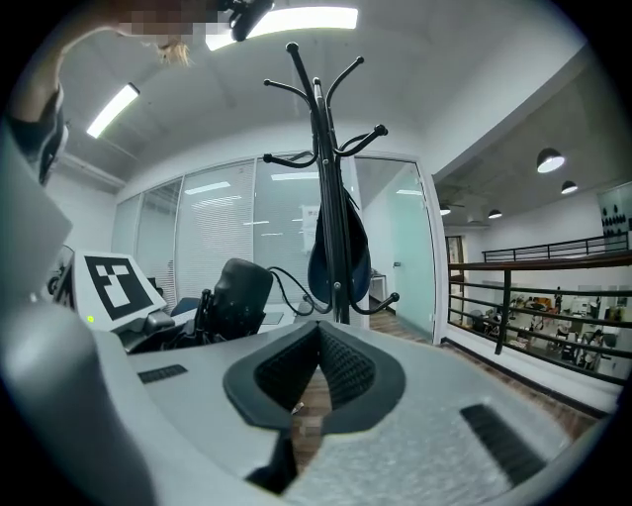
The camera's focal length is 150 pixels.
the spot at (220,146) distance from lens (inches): 60
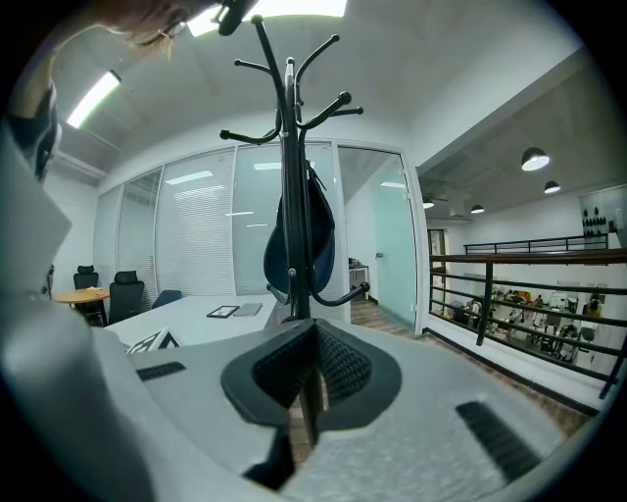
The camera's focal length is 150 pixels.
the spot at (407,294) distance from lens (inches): 68
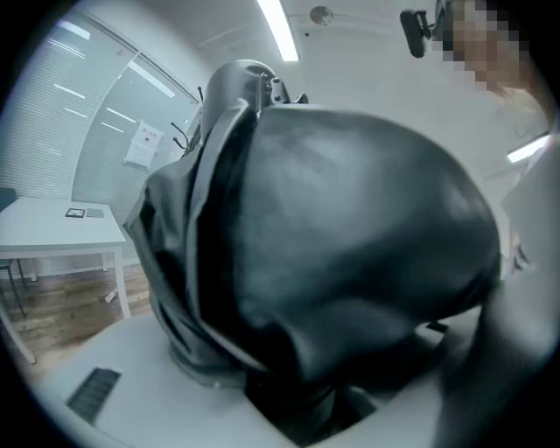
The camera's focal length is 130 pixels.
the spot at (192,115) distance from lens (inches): 52
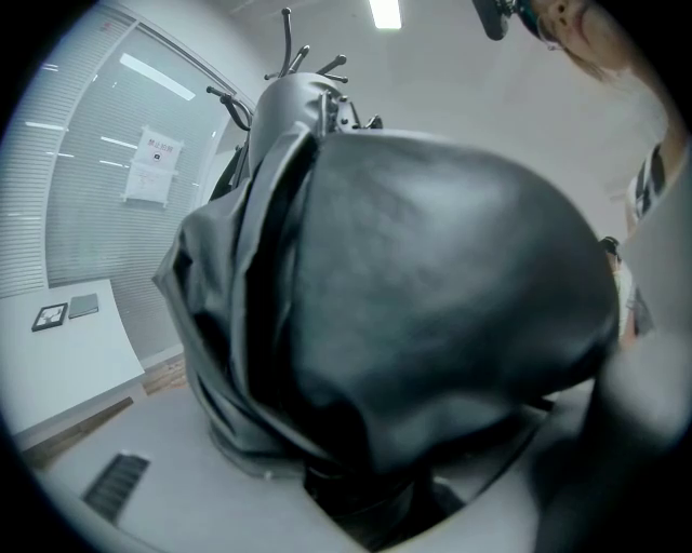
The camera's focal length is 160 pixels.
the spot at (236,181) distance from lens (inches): 11
